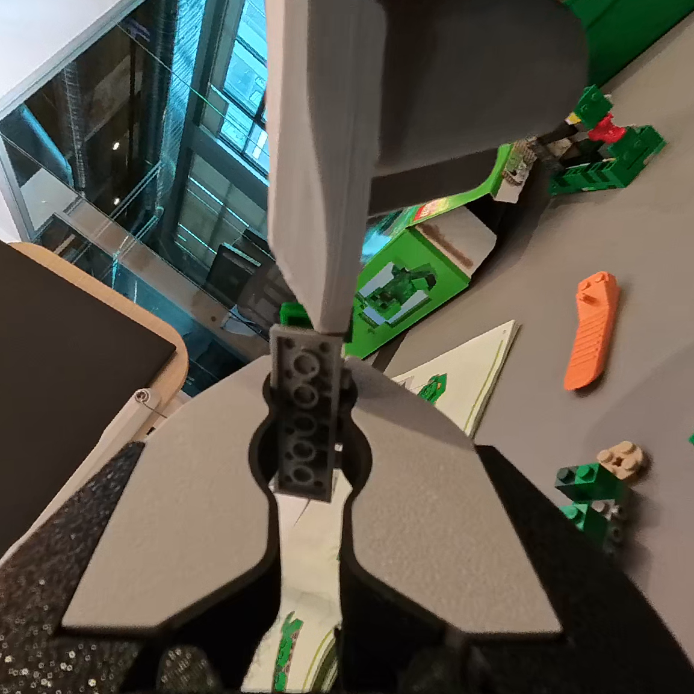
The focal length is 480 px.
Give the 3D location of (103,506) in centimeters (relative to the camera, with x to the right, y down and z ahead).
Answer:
(-4.1, 2.7, 7.5)

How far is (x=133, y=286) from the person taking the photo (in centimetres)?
442.1

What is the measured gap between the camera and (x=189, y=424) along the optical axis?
0.316ft

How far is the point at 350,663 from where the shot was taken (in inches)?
7.96

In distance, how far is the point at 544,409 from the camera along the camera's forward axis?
0.24 m

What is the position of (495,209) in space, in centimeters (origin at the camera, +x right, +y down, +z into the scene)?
(13.2, -12.2, 47.4)

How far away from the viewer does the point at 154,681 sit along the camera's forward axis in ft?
0.19

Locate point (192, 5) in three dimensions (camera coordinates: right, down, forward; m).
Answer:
(-1.352, -2.881, 4.368)

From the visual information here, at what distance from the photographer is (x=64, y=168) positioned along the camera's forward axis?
12.257 feet

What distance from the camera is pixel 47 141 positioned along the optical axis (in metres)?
3.51

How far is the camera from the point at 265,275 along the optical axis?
13.859ft

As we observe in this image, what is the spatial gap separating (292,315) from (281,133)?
0.124 feet

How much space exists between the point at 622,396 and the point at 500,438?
0.203 feet

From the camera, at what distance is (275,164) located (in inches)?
3.55
